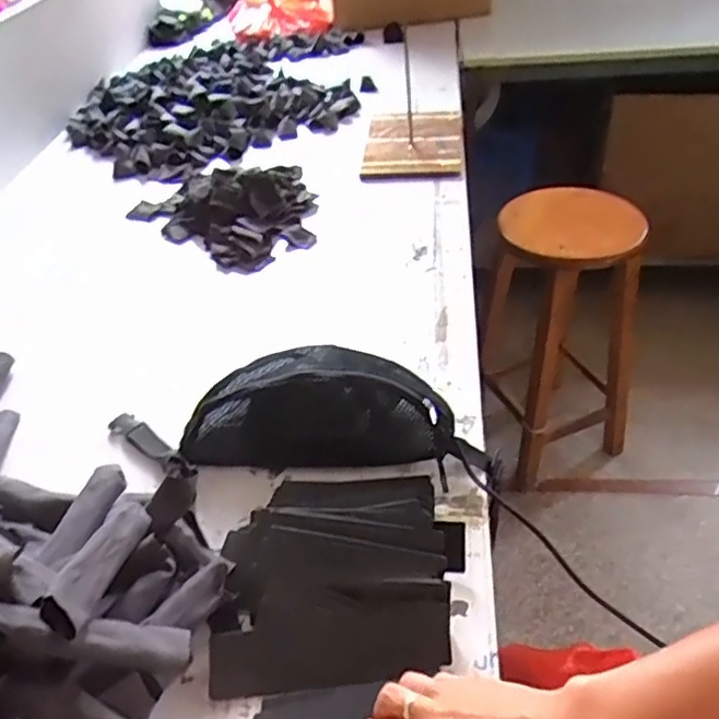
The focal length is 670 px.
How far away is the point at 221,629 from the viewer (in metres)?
0.563

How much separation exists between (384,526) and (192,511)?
209 mm

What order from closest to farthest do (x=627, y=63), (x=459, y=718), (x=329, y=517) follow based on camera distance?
(x=459, y=718) < (x=329, y=517) < (x=627, y=63)

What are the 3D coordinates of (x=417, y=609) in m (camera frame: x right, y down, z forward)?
(0.047, 0.202, 0.542)

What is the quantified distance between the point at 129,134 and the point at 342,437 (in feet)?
3.113

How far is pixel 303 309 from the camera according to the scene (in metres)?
0.960

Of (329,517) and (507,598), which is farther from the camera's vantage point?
(507,598)

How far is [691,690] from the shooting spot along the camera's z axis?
39.1 cm

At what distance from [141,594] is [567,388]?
1291mm

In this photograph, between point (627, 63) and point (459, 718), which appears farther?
point (627, 63)

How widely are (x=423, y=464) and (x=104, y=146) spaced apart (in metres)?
1.034

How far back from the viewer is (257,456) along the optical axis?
2.324 feet

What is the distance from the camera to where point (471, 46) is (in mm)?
1772

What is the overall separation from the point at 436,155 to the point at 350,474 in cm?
75.6

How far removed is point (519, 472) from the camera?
5.805 feet

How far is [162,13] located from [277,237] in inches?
49.35

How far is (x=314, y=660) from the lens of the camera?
0.542 metres

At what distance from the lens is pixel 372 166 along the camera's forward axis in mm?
1230

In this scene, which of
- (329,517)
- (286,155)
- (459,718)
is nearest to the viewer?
(459,718)

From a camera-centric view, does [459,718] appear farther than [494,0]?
No

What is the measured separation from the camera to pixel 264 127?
1341 mm

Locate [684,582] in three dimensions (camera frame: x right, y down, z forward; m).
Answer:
(0.689, 0.474, 1.416)

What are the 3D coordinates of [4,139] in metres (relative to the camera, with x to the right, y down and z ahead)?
(-0.828, -0.514, 1.560)
